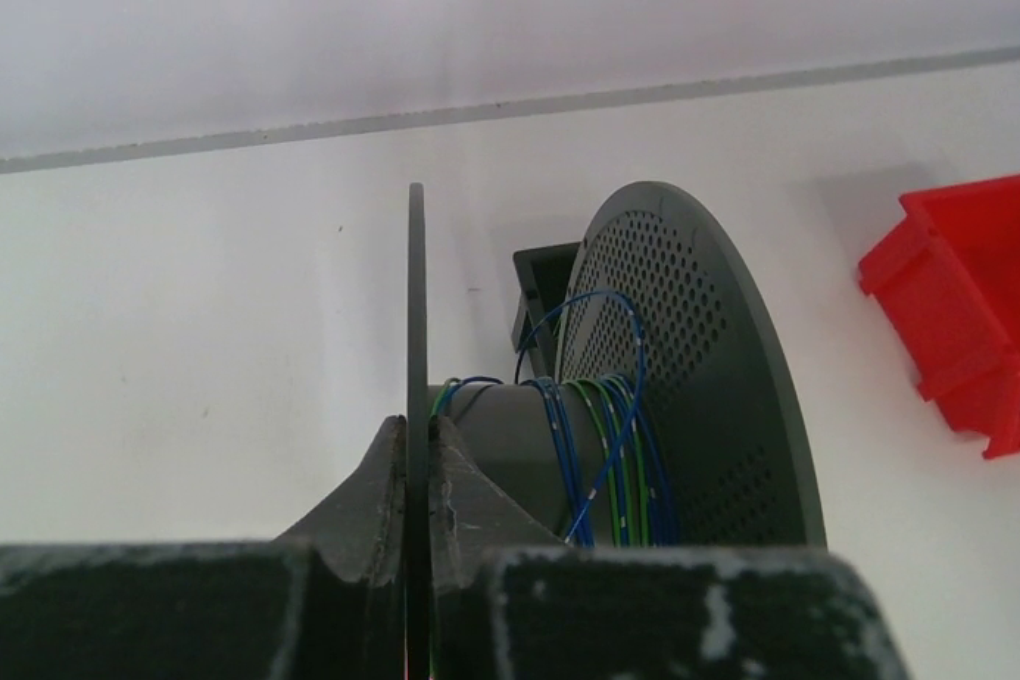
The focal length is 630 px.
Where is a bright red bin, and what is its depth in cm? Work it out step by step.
Pixel: (954, 271)
Opposite edges: (953, 186), (953, 429)
Size in the image = 429 - 186 = 243 px
True size ≈ 16.9 cm
Depth = focal length * true size / size in the image = 630 * 16.9 / 243 = 43.8 cm
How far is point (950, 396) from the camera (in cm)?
43.8
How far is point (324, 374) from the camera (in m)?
0.48
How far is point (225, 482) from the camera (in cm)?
44.2
